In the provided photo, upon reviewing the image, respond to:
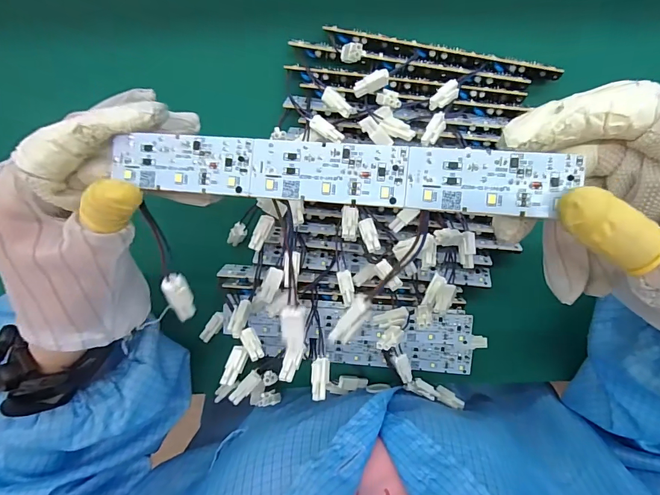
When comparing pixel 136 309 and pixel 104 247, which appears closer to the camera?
pixel 104 247

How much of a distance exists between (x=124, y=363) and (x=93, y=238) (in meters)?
0.113

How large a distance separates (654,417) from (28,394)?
365mm

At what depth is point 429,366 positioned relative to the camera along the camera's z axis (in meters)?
0.320

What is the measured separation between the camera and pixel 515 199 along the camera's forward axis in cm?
13.7

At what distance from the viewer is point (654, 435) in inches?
9.06

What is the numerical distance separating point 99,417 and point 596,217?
0.283 m

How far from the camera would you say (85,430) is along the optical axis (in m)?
0.250

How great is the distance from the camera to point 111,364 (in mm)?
265

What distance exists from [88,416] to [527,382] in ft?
1.171

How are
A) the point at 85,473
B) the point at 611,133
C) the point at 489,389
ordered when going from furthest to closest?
the point at 489,389, the point at 85,473, the point at 611,133

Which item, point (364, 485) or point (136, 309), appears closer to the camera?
point (364, 485)

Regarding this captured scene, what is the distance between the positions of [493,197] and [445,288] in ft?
0.432

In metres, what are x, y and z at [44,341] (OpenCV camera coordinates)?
(-0.143, 0.047, 0.214)

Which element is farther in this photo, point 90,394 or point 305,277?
point 305,277

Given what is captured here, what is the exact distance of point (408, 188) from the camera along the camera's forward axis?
148 mm

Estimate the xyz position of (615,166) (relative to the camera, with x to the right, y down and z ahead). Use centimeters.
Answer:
(11.3, -3.2, 14.1)

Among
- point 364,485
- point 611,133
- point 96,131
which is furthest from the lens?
point 364,485

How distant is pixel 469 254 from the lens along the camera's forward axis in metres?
0.266

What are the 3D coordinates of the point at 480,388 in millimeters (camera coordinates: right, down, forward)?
(148, 136, 362)

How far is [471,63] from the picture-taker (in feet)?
0.977

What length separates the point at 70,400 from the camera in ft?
0.822

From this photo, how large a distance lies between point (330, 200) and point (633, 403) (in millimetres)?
246
